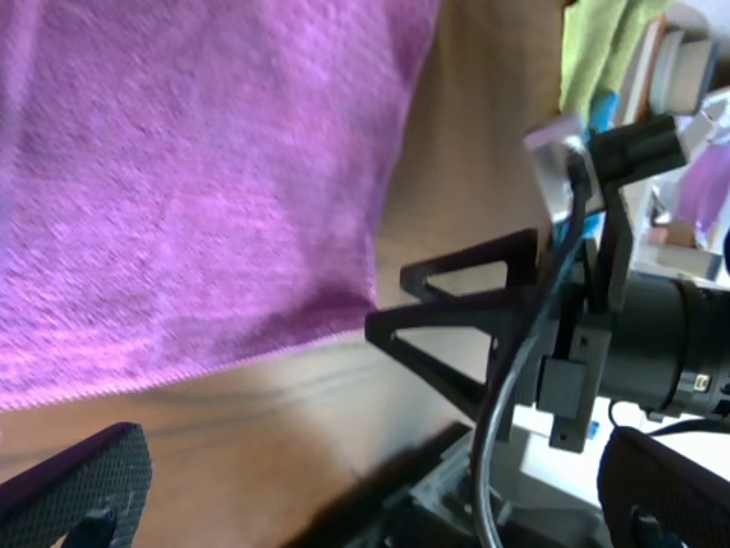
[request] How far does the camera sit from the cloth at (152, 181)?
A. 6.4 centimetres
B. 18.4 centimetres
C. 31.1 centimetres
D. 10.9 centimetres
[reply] B. 18.4 centimetres
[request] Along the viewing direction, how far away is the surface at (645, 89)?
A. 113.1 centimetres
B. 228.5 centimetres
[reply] A. 113.1 centimetres
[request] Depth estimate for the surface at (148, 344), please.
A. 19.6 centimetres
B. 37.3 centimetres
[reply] A. 19.6 centimetres
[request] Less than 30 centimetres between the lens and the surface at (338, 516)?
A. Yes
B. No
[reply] B. No
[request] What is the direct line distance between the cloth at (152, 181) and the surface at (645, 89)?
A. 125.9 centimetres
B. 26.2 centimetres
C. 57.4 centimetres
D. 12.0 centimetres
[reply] A. 125.9 centimetres
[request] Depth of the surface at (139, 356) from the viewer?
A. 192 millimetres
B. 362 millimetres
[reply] A. 192 millimetres
